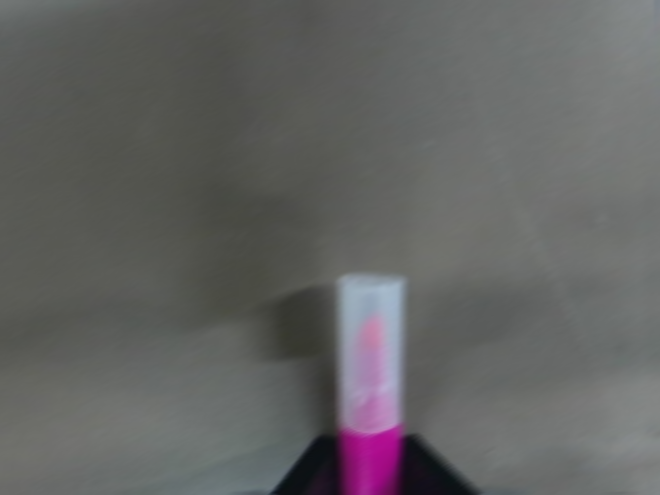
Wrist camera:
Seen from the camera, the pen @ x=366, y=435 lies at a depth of 0.135 m.
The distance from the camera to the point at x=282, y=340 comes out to 0.151 m.
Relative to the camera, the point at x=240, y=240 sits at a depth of 0.146 m.
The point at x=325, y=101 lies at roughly 0.141 m from the camera.
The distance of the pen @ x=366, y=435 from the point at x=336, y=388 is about 0.022 m.
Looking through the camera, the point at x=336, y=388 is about 0.155 m away.
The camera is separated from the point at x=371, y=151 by 0.144 m.
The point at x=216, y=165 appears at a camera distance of 0.142 m.
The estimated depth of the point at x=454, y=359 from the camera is 0.155 m.
